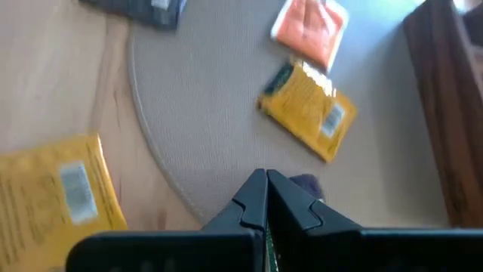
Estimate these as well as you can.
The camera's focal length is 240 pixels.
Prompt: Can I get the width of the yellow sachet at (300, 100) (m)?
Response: 0.073 m

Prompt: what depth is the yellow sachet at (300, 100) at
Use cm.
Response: 19.7 cm

